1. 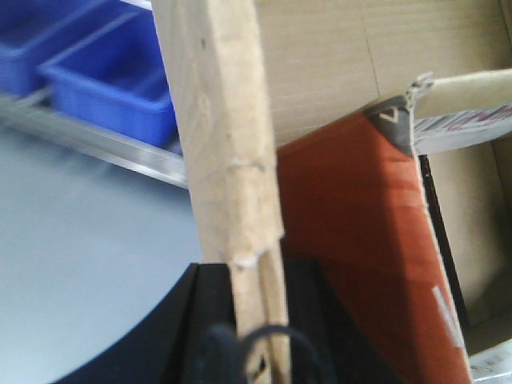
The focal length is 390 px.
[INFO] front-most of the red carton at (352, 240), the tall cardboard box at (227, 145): tall cardboard box
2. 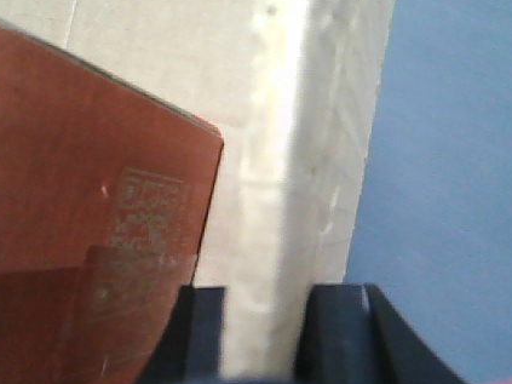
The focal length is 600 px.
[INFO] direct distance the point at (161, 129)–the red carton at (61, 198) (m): 0.060
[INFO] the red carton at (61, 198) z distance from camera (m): 0.165
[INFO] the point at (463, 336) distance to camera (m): 0.535
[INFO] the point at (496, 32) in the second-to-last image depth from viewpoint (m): 0.318
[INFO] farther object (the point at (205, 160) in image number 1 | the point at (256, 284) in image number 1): point at (205, 160) in image number 1
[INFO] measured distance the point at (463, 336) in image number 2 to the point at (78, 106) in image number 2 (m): 0.463
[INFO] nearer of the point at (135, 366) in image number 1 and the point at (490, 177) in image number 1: point at (135, 366) in image number 1
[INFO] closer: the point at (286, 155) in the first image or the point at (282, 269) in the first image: point at (282, 269) in the first image
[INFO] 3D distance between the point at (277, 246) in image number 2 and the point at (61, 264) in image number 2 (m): 0.105
